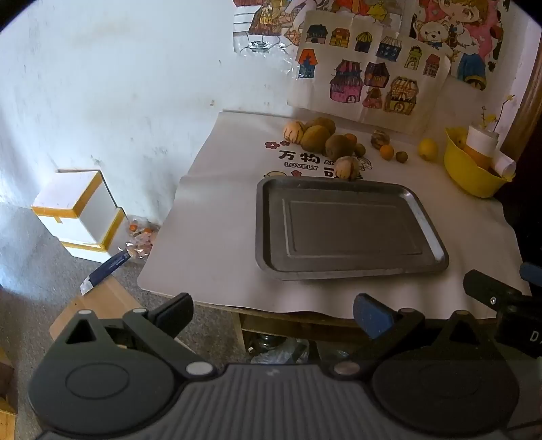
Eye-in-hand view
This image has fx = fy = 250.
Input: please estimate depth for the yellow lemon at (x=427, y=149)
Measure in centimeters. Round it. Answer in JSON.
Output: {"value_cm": 52}
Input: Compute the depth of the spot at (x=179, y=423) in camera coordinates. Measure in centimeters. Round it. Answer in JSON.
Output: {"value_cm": 4}
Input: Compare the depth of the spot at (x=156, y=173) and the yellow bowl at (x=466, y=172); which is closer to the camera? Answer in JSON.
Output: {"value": "yellow bowl at (x=466, y=172)"}
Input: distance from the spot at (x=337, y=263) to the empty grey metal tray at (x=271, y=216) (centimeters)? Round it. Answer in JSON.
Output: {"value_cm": 13}
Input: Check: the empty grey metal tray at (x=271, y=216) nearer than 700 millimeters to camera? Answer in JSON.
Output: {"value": true}
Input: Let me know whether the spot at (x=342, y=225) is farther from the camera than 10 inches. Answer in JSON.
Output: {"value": true}
